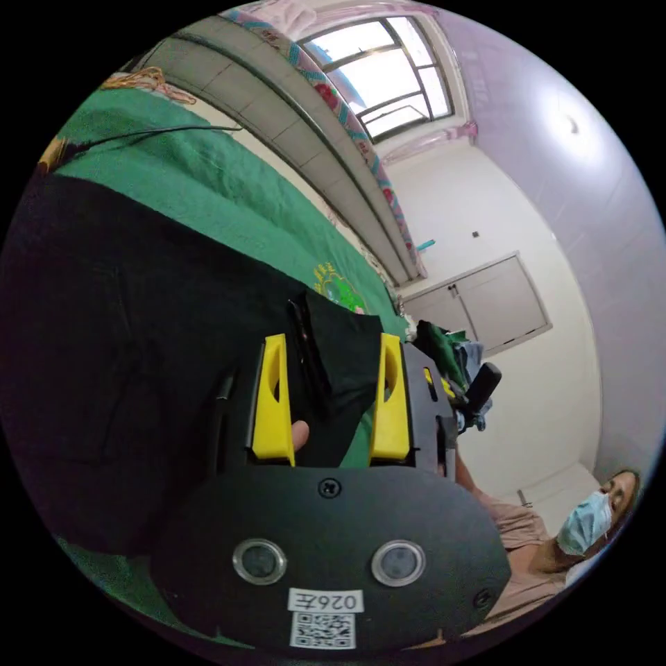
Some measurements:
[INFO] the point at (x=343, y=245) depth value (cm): 52.8
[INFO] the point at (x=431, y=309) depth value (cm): 226.7
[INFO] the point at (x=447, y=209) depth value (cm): 210.0
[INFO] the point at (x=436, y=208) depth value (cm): 217.3
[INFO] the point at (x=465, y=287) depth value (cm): 206.2
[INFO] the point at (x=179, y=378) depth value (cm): 9.7
